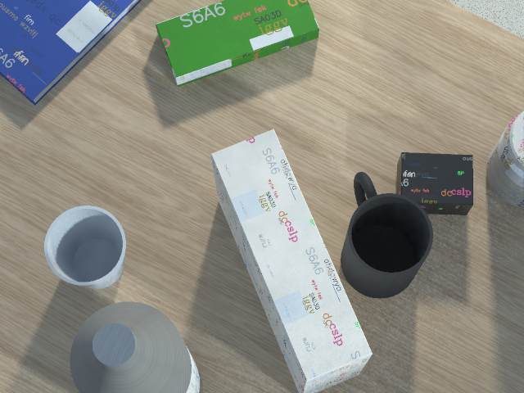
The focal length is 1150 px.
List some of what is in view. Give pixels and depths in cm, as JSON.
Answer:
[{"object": "mug", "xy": [384, 241], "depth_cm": 113.7}]

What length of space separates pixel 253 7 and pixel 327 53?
3.56 inches

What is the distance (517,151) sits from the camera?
1049mm

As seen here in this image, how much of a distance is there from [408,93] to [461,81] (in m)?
0.056

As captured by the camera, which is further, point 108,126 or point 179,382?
point 108,126

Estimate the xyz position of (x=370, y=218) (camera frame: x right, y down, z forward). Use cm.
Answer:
(10.4, 2.1, 110.6)

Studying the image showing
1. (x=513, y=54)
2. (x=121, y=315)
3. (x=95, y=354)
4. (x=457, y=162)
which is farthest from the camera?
(x=513, y=54)

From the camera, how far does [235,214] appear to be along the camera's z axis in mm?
991

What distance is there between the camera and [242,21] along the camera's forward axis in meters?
1.176

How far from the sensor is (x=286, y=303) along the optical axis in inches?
37.99

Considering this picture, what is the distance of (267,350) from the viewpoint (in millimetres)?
1114

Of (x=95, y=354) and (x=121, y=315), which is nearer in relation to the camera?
(x=95, y=354)

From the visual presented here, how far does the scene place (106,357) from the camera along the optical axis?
2.633 feet

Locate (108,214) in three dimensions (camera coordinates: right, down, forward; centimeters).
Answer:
(-14.2, 1.6, 106.9)

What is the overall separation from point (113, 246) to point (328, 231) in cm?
21.3

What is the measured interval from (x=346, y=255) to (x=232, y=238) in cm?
13.3

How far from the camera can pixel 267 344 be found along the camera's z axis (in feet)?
3.660

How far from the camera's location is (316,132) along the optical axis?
117.1cm
